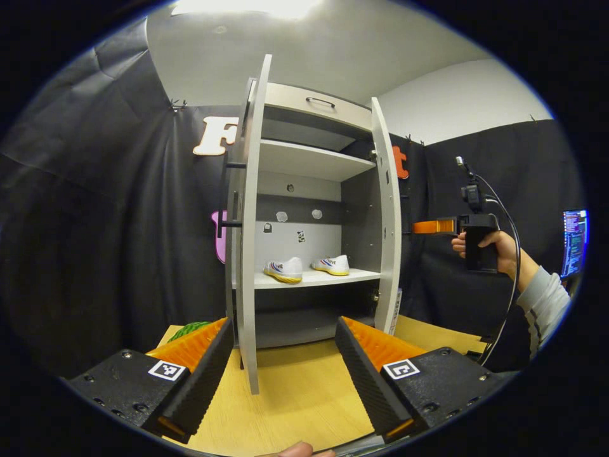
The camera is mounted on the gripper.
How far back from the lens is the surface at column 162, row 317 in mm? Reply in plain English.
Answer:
The depth is 669 mm.
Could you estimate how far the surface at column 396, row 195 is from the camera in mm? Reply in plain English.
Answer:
Looks like 517 mm.
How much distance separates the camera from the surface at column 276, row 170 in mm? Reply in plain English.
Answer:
756 mm.
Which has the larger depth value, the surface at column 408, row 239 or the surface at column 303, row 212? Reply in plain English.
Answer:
The surface at column 408, row 239 lies farther out.
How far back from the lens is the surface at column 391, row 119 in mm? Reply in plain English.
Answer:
Its depth is about 1591 mm.
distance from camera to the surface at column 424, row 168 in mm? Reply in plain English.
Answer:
Maybe 1115 mm.
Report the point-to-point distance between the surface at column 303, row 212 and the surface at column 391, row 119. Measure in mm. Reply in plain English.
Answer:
Roughly 1639 mm.
